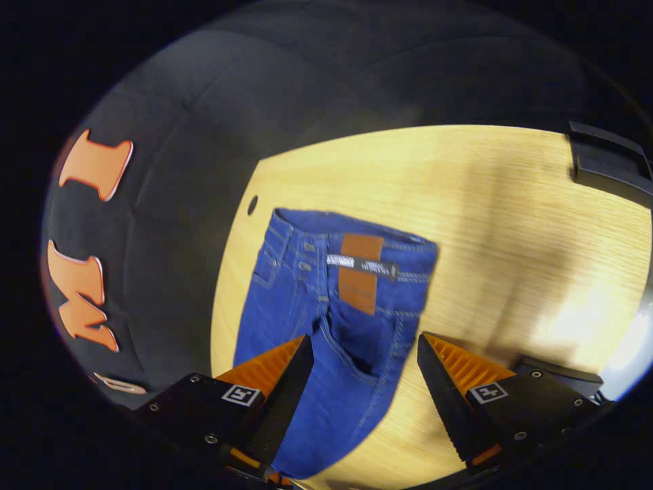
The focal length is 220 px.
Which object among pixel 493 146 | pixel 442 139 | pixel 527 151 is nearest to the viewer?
pixel 527 151

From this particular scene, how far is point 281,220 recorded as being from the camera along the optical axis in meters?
0.309

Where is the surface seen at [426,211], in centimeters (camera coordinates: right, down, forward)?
(7.9, -3.2, 16.1)

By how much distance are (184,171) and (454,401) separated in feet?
2.110

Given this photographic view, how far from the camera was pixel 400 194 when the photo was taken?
18.6 cm

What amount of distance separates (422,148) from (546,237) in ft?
0.477

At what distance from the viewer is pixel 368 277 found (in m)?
0.143

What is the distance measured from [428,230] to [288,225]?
0.612 feet

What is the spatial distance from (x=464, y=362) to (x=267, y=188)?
46.8 centimetres

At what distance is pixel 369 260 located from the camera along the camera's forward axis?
143 millimetres

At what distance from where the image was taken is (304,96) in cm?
47.3

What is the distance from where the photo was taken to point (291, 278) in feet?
0.829

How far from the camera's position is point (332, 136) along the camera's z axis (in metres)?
0.595

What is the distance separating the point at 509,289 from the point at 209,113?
2.287 ft

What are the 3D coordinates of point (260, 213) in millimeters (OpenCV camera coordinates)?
(-139, -74, 435)

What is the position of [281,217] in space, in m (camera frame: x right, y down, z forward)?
(-0.068, -0.046, 0.321)

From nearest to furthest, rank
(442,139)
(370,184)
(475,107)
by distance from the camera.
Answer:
1. (442,139)
2. (370,184)
3. (475,107)

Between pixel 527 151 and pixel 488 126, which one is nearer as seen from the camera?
pixel 527 151

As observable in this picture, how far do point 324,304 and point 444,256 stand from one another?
0.348 feet

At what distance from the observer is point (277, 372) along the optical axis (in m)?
0.094

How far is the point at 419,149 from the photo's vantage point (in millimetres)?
181

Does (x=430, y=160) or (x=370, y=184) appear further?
(x=370, y=184)

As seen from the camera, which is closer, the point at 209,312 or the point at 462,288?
the point at 462,288
